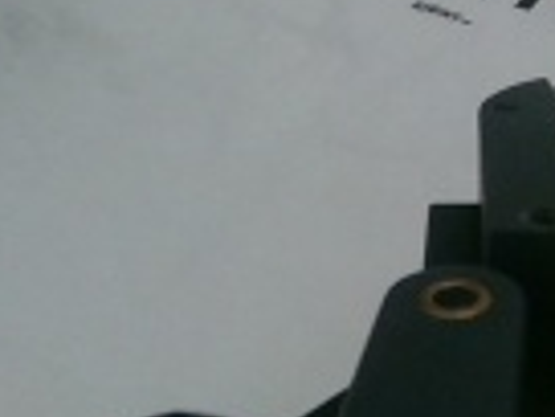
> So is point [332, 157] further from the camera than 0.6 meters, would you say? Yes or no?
No
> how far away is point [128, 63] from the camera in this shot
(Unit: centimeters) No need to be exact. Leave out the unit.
29
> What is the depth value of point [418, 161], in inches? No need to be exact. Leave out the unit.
10
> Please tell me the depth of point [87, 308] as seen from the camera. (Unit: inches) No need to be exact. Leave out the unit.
9
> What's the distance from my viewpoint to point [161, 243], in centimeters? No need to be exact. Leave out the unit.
24
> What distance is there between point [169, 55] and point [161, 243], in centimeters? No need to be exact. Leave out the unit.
8
